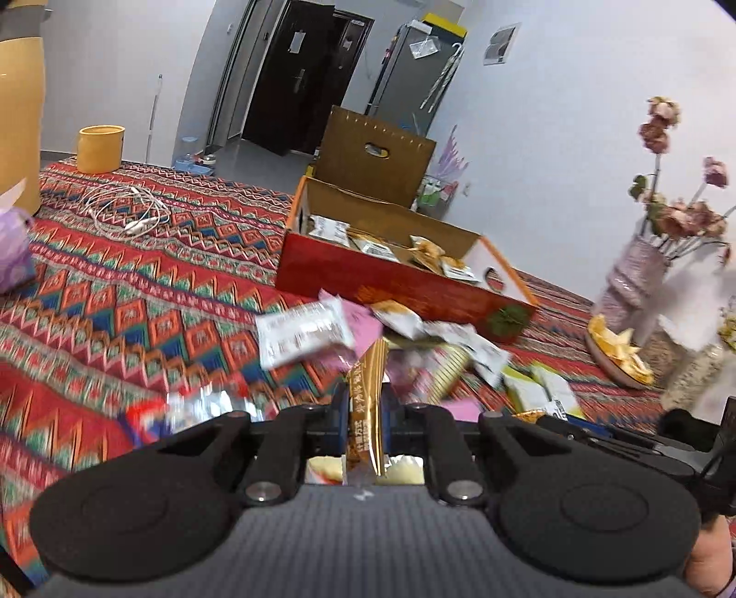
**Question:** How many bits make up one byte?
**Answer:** Eight bits

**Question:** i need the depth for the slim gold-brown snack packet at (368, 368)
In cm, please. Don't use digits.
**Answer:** Thirteen centimetres

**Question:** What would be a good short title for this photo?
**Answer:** Gripper Sorting Snack Packets

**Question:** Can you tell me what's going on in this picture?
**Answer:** A black gripper holds a shiny gold packet above a patterned cloth scattered with other packets, with an open red box and vases of flowers nearby.

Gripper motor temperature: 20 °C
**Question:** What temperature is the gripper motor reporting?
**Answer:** The gripper motor is at 20 °C.

